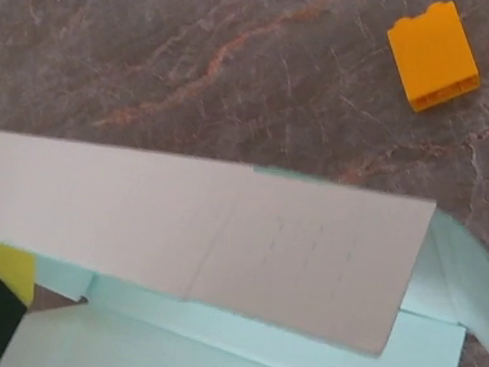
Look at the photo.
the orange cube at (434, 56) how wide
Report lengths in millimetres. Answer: 32 millimetres
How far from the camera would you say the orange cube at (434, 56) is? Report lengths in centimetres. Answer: 23 centimetres
